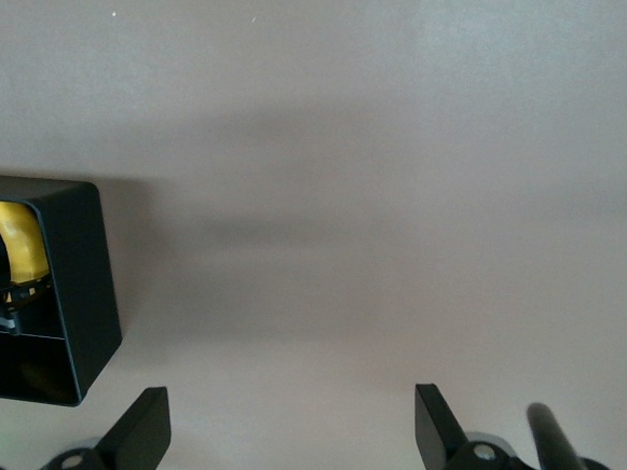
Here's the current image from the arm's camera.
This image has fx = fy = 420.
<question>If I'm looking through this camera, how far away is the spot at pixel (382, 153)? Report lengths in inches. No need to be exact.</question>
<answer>It's 16 in away.</answer>
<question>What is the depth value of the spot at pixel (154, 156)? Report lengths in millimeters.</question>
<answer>The spot at pixel (154, 156) sits about 447 mm away.</answer>
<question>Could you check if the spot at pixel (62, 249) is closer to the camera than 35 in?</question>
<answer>Yes.</answer>
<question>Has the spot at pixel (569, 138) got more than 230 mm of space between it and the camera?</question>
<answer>Yes.</answer>
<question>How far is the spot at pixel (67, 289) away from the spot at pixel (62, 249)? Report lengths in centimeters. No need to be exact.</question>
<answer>Around 4 cm, point to point.</answer>
